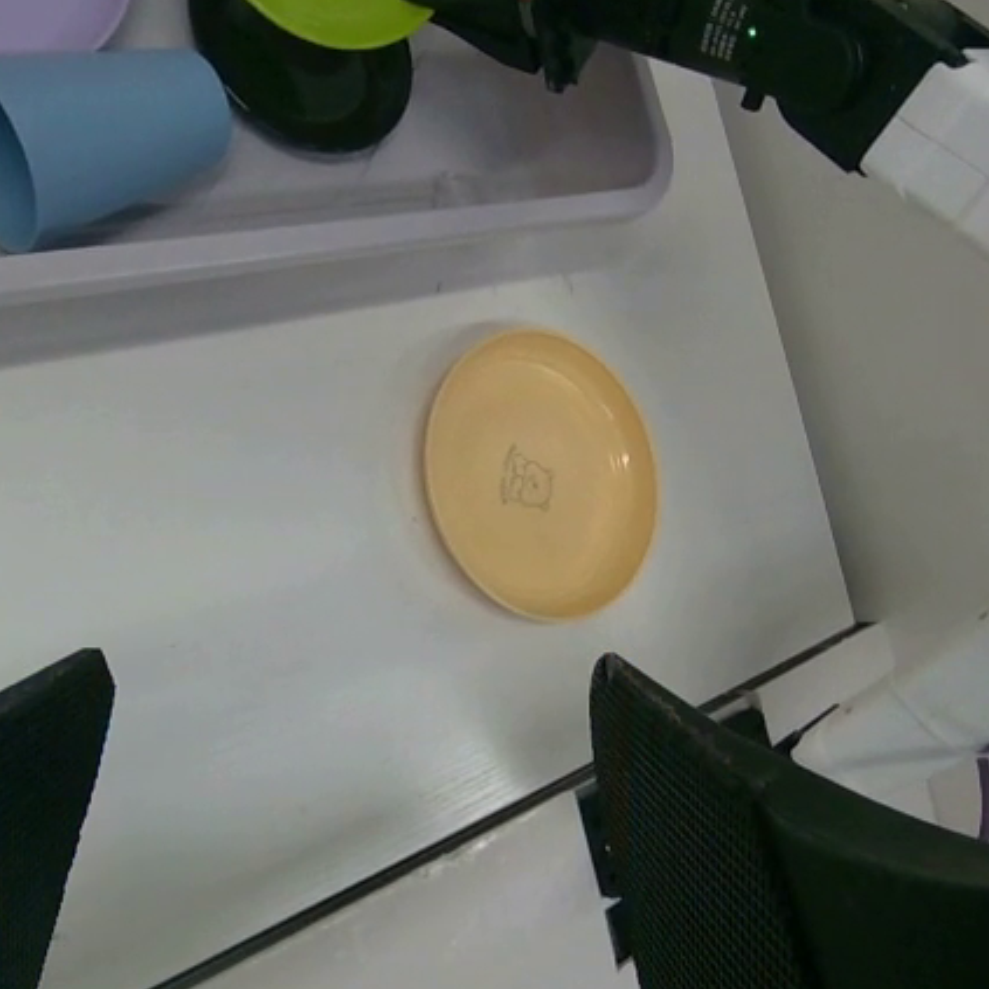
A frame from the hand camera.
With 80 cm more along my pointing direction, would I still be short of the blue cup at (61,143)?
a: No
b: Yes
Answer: a
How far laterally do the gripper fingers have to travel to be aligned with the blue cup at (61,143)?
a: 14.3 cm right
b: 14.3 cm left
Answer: b
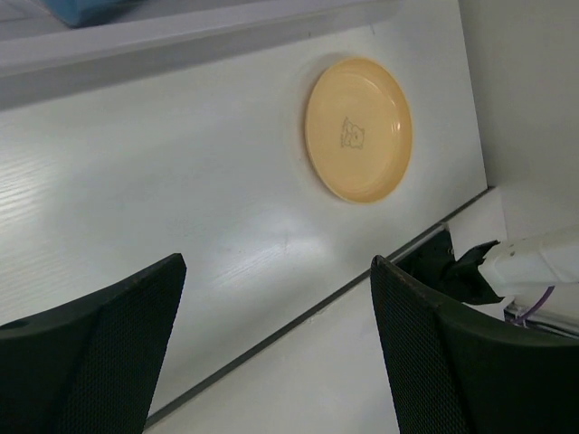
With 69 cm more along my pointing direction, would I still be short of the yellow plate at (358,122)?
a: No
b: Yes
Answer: a
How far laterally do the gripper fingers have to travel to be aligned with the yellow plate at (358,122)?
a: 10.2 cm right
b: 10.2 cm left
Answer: a
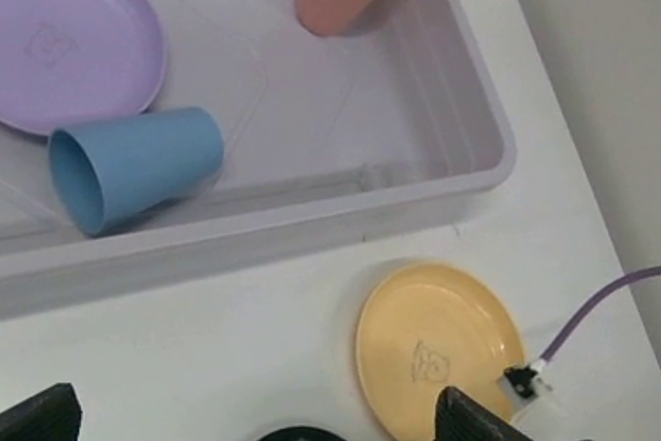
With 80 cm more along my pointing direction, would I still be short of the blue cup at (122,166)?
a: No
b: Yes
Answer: a
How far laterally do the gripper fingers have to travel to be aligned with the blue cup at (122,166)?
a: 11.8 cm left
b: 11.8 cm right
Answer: a
